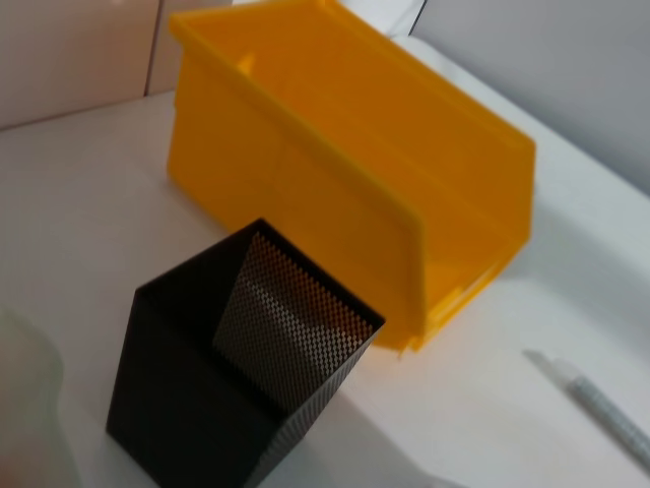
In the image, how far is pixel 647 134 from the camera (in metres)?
0.661

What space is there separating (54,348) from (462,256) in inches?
10.21

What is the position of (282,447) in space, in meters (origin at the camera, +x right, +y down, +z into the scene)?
(-0.015, 0.084, 0.260)

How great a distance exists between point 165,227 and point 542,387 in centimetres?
26.3

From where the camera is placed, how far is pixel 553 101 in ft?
2.318

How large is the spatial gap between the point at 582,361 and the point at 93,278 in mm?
323

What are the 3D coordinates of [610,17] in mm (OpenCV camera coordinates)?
(299, -234, 637)

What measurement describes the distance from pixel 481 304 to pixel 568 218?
166 millimetres

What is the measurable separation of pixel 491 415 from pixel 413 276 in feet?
0.398

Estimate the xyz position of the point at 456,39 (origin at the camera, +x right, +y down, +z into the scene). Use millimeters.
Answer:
(165, -247, 743)

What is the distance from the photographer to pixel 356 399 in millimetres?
350

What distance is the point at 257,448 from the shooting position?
0.215 m

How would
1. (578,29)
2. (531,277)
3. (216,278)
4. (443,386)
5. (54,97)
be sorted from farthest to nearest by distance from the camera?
1. (578,29)
2. (531,277)
3. (54,97)
4. (443,386)
5. (216,278)

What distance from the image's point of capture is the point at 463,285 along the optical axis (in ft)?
1.166

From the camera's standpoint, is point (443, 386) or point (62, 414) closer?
point (62, 414)

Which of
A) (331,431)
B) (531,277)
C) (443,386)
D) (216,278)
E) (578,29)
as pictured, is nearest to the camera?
(216,278)

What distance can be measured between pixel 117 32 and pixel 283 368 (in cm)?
26.5

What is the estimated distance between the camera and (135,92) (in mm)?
472

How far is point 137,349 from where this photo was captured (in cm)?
23.7

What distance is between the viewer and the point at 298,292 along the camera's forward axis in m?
0.274

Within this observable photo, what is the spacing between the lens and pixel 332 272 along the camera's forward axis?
35.3cm

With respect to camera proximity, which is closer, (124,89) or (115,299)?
(115,299)

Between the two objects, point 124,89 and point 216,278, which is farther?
point 124,89
